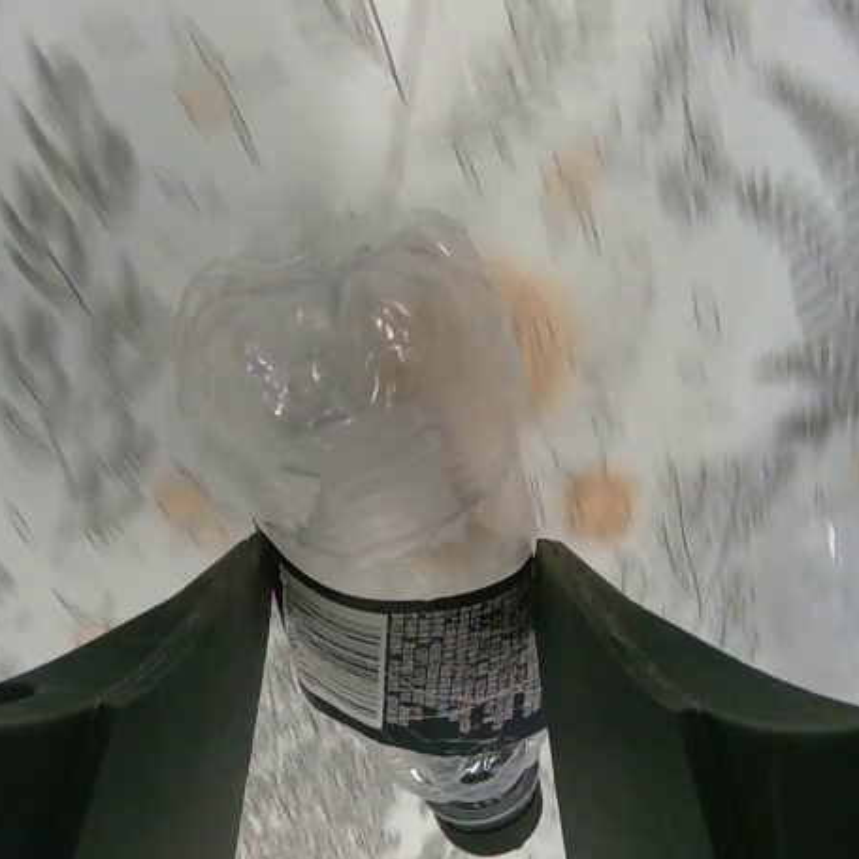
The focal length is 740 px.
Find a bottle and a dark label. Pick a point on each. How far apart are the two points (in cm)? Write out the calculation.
Bottle: pixel (355, 385), depth ~ 12.8 cm
Dark label: pixel (430, 677), depth ~ 13.9 cm
Difference in the image plane ~ 5.5 cm
Depth difference = 13.9 - 12.8 = 1.1 cm
Distance = sqrt(difference in the image plane**2 + depth difference**2) = sqrt(5.5**2 + 1.1**2) = 5.6 cm
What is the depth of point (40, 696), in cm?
7.2
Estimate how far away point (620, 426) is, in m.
0.185
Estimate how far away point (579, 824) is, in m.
0.102
